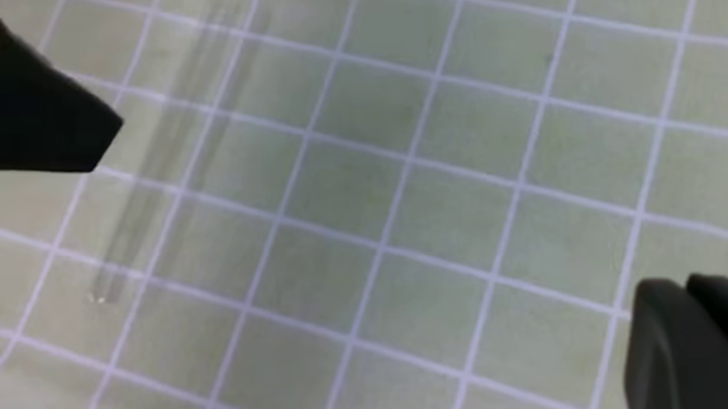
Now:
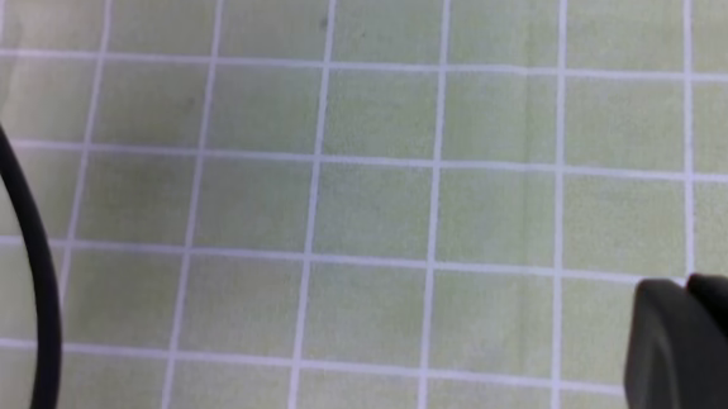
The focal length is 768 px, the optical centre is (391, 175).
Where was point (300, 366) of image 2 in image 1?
[469, 380]
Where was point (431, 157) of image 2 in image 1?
[634, 207]
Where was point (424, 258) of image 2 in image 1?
[610, 305]
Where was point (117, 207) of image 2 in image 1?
[325, 193]
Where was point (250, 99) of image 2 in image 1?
[464, 118]
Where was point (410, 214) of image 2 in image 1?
[604, 258]
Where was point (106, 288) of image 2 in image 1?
[303, 265]
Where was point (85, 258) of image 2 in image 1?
[288, 235]
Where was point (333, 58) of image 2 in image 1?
[552, 94]
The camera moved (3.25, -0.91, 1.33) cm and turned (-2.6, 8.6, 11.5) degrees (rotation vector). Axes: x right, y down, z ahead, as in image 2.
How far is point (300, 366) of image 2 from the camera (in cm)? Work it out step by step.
Same point in image 1: (469, 380)
Lens distortion: small
Without the rotation = (469, 380) rotated by (2.6, -8.6, -11.5) degrees = (389, 334)
Disparity in x = 389 - 300 = 89 px
Pixels from centre = 389 - 391 = -2 px
Depth = (focal length * move right - pixels from centre * move ahead) / disparity = (768 * 3.25 - (-2) * 1.33) / 89 = (2496 - (-2.66)) / 89 = 2498.66 / 89 = 28.1 cm
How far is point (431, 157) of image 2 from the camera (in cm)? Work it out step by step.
Same point in image 1: (634, 207)
Lens distortion: small
Without the rotation = (634, 207) rotated by (2.6, -8.6, -11.5) degrees = (511, 136)
Disparity in x = 511 - 431 = 80 px
Pixels from centre = 511 - 391 = 120 px
Depth = (focal length * move right - pixels from centre * move ahead) / disparity = (768 * 3.25 - 120 * 1.33) / 80 = (2496 - 159.6) / 80 = 2336.4 / 80 = 29.2 cm
